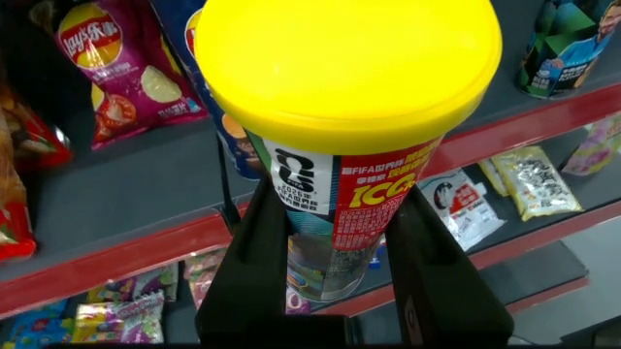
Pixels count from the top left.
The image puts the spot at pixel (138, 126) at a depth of 0.422 meters.
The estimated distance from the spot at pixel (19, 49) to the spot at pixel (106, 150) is 0.188 meters.
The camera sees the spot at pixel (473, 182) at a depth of 0.757 meters.
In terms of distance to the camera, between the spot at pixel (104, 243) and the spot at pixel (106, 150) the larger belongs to the spot at pixel (106, 150).
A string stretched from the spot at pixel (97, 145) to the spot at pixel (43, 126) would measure 0.074 meters.
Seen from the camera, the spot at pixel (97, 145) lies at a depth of 0.432 meters.
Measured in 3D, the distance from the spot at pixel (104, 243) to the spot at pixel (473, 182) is 0.749 meters.
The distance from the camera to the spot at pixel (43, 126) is 0.425 meters.
